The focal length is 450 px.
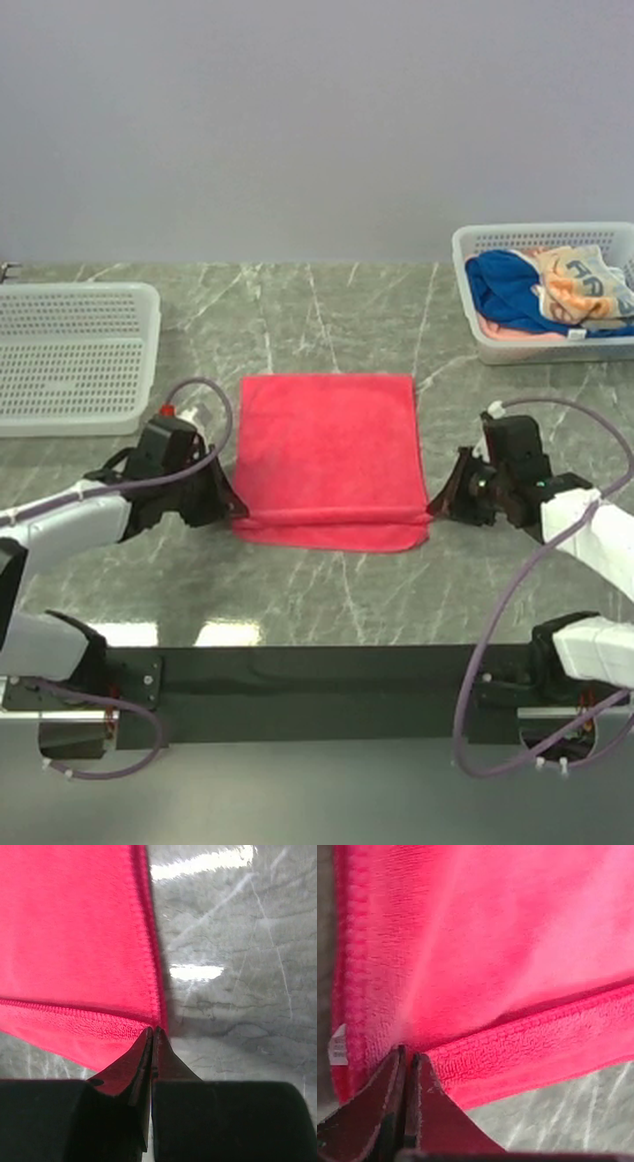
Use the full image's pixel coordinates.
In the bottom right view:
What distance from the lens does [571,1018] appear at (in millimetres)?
207

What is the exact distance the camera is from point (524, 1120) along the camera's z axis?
237 mm

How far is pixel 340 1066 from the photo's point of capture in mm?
145

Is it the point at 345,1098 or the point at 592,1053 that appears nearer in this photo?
the point at 345,1098

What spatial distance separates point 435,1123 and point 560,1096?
17.7 cm

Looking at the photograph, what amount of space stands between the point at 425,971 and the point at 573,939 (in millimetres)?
74

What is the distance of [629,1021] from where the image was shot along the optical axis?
24.3 cm

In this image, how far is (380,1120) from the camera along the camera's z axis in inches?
3.43

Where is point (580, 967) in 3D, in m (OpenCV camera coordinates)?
(0.047, -0.016, 0.209)

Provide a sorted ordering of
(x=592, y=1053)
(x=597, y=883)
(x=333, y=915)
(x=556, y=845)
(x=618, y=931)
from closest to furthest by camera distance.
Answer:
(x=333, y=915) < (x=556, y=845) < (x=597, y=883) < (x=618, y=931) < (x=592, y=1053)

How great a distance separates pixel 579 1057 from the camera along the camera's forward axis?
9.23 inches

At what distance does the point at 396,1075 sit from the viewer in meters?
0.117

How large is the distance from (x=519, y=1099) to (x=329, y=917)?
138 millimetres

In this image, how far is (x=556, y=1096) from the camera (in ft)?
0.816

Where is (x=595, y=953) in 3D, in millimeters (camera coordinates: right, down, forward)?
(54, -23, 213)

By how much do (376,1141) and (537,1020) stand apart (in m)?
0.128

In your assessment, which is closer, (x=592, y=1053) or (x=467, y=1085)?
(x=467, y=1085)

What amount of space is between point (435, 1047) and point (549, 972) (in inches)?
2.43

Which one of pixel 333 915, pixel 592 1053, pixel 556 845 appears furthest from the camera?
pixel 592 1053

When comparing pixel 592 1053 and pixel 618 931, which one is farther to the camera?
pixel 592 1053

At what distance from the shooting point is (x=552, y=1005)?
0.679ft

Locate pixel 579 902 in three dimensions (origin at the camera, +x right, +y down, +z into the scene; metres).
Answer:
(0.042, -0.041, 0.190)
